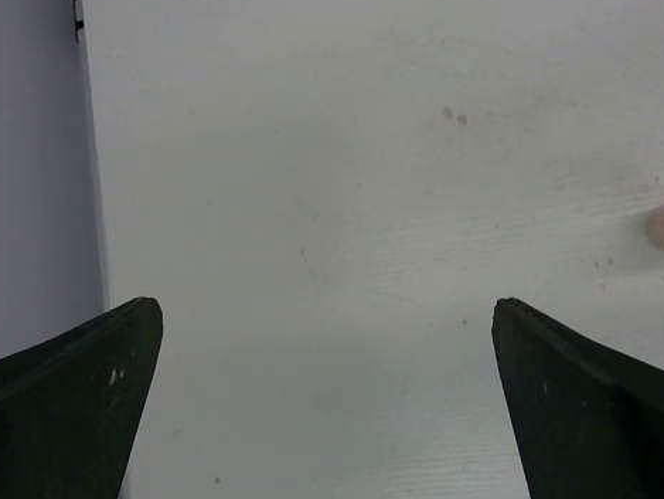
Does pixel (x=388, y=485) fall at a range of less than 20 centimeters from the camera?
No.
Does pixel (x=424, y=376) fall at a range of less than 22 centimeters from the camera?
No.
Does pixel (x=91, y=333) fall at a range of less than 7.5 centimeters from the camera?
No.
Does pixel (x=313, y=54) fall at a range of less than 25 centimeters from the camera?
No.
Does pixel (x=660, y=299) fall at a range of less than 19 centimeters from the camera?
No.
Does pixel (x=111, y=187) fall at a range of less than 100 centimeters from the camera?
Yes.
